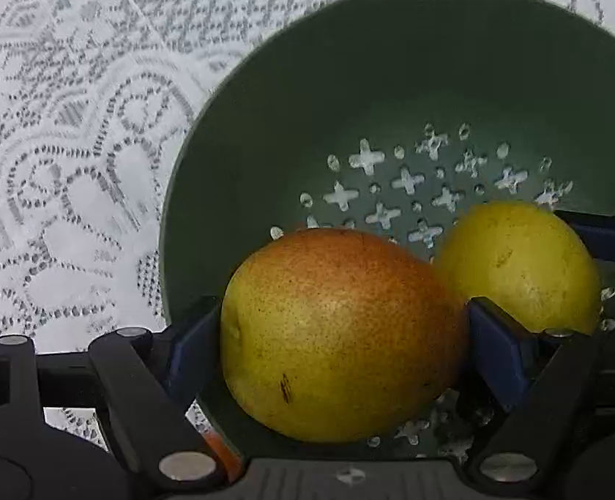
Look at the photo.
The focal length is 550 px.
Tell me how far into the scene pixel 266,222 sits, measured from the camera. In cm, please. 21.6
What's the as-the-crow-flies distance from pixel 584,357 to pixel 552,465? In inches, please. 1.2
